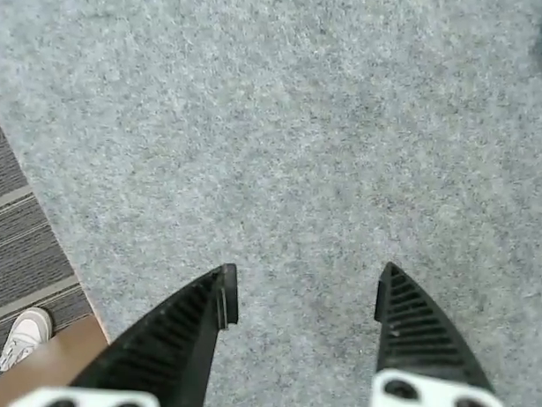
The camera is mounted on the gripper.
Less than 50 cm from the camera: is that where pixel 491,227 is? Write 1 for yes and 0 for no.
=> 1
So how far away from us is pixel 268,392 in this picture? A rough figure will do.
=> The depth is 22 cm.
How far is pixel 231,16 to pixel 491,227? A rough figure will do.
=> They're about 17 cm apart.
